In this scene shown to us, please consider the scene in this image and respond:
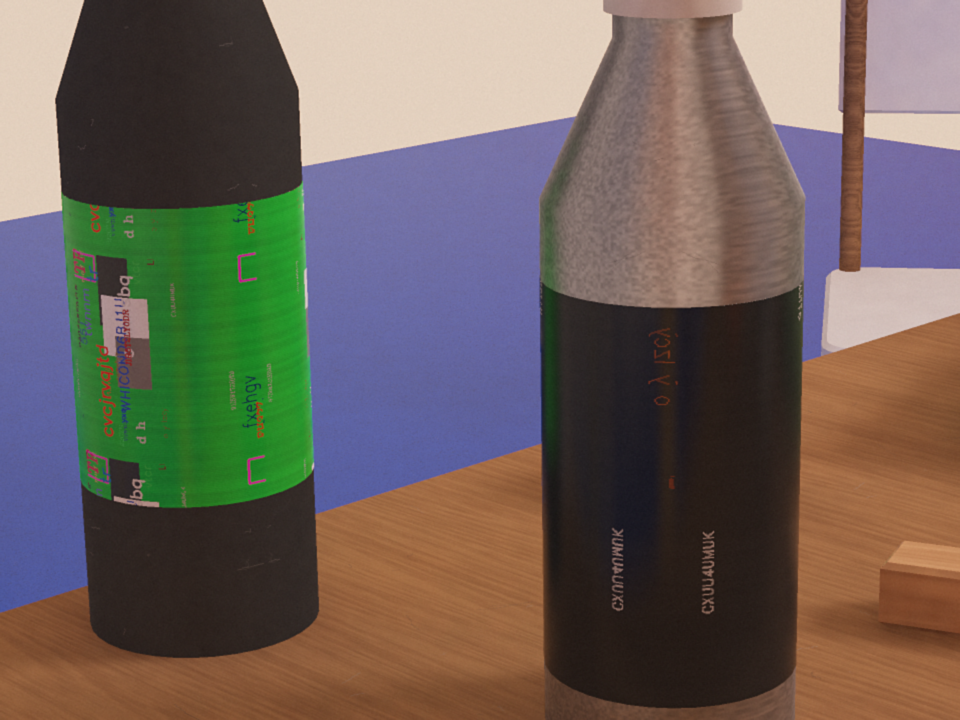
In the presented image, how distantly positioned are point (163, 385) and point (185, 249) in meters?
0.034

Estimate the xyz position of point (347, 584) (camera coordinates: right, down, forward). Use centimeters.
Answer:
(-3.6, 6.1, 62.9)

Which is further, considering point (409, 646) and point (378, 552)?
point (378, 552)

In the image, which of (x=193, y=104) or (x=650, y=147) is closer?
(x=650, y=147)

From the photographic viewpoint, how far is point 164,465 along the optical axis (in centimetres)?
56.8

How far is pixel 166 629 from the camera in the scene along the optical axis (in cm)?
58.0

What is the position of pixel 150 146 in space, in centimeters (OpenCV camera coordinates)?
(-7.8, -5.0, 54.7)

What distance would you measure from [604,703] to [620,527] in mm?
42

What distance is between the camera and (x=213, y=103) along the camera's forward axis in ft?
1.795

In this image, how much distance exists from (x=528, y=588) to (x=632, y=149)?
0.572 feet

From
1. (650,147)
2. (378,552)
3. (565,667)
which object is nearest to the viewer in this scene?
(650,147)

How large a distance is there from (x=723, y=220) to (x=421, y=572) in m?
0.189

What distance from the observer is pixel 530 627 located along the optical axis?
0.597 m

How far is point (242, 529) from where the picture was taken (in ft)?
1.890

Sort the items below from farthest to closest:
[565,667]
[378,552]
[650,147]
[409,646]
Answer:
[378,552], [409,646], [565,667], [650,147]

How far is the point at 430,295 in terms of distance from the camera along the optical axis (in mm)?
4843

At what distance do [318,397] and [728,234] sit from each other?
12.020 feet

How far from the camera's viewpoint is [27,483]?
369.3 cm

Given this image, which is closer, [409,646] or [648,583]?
[648,583]

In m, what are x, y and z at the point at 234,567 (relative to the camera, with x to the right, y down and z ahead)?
(-0.061, 0.052, 0.578)

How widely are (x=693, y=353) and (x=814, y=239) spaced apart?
15.948 feet

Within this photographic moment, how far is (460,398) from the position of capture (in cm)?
410.9

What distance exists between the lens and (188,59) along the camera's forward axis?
54.6 cm
